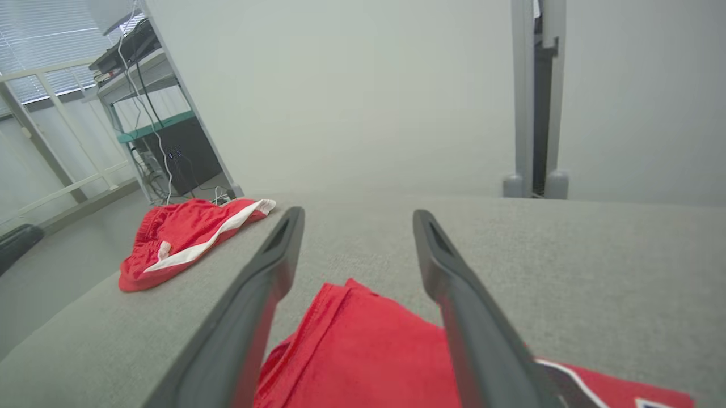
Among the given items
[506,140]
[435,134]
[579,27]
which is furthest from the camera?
[435,134]

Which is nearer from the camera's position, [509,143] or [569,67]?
[569,67]

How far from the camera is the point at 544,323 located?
0.596 feet

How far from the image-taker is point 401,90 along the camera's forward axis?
646mm

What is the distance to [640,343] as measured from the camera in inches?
6.13

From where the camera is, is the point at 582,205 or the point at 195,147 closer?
the point at 582,205

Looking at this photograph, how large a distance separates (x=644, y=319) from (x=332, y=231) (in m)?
0.297

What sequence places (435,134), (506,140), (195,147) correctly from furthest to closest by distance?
(195,147)
(435,134)
(506,140)

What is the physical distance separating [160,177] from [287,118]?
1.841m

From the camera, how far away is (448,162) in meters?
0.691

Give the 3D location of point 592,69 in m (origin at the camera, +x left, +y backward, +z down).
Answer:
(-0.410, -0.476, -0.276)

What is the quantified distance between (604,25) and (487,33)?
18.6 cm

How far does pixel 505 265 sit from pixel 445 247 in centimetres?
17.9

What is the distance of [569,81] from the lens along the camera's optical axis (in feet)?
1.648

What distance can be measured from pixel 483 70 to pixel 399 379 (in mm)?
603

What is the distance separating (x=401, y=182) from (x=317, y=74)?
0.366 m

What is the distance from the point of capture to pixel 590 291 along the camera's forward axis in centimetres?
19.5

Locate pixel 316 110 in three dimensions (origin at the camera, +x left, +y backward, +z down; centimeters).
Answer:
(13.4, -79.0, -32.5)

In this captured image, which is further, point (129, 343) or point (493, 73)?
point (493, 73)

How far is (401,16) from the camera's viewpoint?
1.846 feet

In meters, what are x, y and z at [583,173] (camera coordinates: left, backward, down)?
(-0.470, -0.577, -0.107)

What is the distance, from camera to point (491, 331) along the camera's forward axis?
0.063 meters

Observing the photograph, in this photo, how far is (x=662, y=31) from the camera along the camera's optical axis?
0.404 meters
